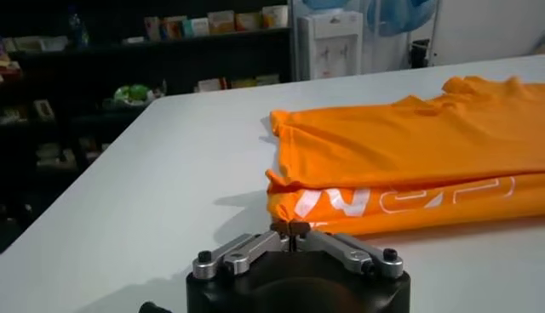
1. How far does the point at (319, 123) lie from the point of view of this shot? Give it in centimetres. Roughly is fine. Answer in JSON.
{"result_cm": 42}
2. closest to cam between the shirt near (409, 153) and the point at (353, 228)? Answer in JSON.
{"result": "point at (353, 228)"}
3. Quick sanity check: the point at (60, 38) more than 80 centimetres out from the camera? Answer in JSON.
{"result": true}
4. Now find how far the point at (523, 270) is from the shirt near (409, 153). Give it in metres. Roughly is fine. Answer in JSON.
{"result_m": 0.17}
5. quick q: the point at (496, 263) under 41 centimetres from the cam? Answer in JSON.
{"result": true}
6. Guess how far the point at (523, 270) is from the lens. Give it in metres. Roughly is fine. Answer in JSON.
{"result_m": 0.19}
